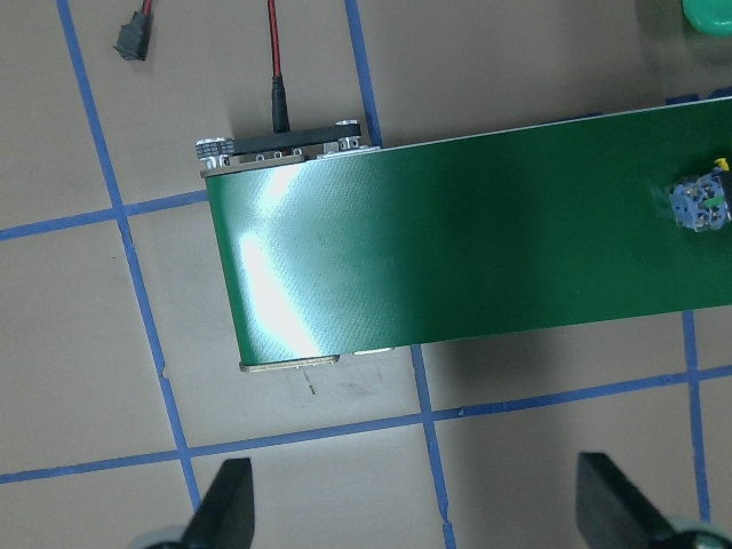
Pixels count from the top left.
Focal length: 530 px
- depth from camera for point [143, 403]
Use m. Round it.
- That's 0.51 m.
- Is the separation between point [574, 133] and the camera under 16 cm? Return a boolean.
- false
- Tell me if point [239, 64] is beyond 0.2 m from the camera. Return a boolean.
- true
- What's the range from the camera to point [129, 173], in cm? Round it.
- Maybe 47 cm.
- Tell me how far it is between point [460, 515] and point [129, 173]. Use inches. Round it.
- Close to 18 in.
